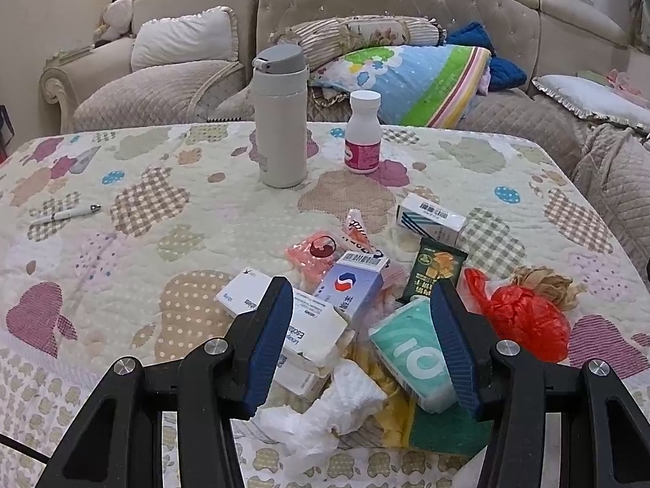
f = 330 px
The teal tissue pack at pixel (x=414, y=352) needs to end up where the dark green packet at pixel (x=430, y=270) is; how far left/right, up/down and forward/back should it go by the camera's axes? Right by 0.031 metres, then up by 0.034 metres, then forward by 0.105 metres.
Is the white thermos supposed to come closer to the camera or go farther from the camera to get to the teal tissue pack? Closer.
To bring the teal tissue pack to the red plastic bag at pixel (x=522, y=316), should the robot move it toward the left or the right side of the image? Right.
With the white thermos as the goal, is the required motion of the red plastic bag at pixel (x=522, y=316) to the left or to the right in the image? Left.
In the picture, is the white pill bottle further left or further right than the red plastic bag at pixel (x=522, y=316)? Left.
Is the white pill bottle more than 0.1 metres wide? No.
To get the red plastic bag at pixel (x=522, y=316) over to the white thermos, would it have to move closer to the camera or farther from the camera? Farther.
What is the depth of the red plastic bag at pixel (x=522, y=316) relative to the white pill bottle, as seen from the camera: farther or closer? Closer.
